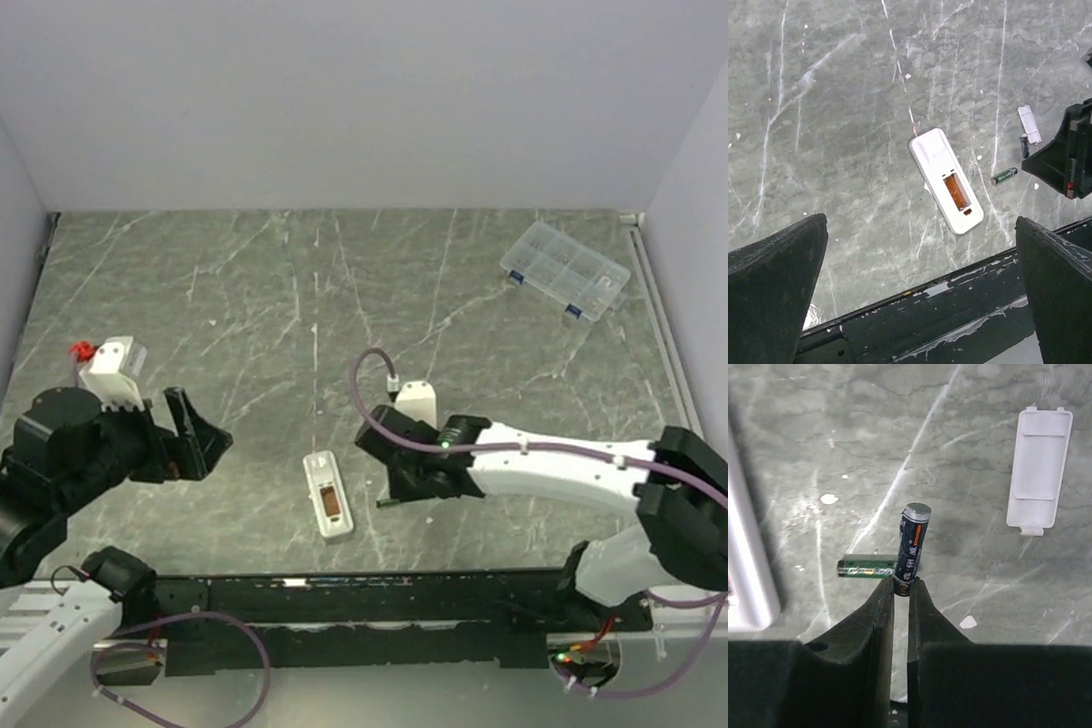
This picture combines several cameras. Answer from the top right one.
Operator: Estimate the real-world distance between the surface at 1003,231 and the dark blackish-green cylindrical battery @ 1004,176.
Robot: 0.08 m.
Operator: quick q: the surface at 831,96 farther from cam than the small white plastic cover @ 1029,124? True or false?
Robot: False.
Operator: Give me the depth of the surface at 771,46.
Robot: 0.36 m.
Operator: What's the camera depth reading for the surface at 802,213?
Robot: 0.35 m.
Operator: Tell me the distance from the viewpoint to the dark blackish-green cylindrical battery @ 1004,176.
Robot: 0.44 m.
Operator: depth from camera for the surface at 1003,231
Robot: 0.45 m.
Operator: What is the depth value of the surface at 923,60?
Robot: 0.43 m.
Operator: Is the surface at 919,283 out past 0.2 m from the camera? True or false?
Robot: True.
